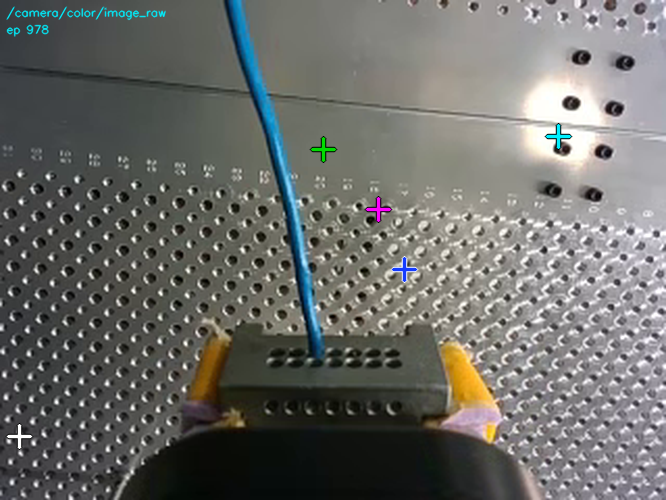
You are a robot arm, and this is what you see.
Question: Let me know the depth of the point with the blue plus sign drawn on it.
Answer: 470mm

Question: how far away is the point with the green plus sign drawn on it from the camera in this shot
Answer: 443mm

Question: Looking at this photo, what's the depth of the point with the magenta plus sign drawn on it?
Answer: 457mm

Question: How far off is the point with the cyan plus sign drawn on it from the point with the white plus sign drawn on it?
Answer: 476mm

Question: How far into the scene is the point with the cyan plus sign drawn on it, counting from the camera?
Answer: 444mm

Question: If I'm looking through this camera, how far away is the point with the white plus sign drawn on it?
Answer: 505mm

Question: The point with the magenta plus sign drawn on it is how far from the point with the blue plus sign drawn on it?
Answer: 51mm

